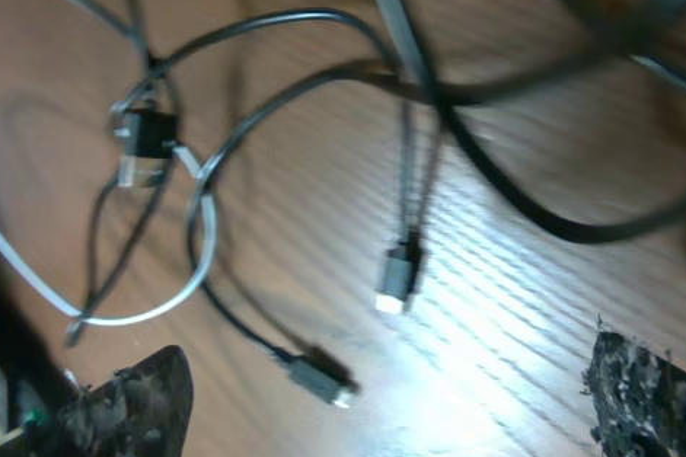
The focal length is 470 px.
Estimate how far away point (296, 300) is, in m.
0.190
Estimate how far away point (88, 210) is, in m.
0.264
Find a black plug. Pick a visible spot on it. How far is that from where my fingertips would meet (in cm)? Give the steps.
Where the fingertips would meet: at (376, 394), depth ≈ 9.5 cm
Black plug: at (402, 261), depth ≈ 15.4 cm
Forward = object depth - fingertip depth = 15.4 - 9.5 = 5.9 cm
Right of the fingertips ≈ 0.9 cm
Down from the fingertips ≈ -2.2 cm
Distance = √(forward² + right² + down²) = √(5.9² + 0.9² + (-2.2)²) = 6.4 cm
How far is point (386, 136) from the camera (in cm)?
15.2
